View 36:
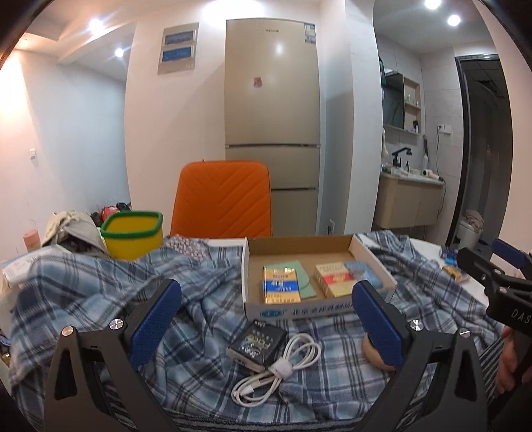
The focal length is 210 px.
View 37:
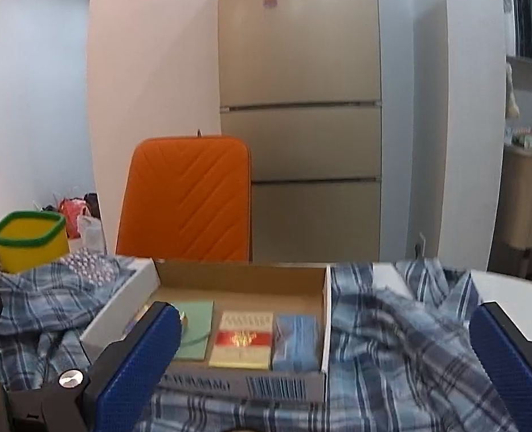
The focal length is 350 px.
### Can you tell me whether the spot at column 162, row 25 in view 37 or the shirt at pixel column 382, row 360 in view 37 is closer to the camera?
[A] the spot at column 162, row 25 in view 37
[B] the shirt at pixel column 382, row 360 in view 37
B

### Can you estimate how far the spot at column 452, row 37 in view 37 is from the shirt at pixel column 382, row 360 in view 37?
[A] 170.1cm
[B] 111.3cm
B

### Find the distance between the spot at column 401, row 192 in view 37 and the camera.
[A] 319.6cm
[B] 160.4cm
B

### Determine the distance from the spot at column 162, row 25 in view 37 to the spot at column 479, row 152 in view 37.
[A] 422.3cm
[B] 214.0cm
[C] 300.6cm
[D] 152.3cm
D

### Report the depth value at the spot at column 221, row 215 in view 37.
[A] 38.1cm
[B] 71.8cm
B

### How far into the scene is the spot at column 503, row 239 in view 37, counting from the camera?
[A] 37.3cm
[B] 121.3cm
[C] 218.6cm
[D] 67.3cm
B

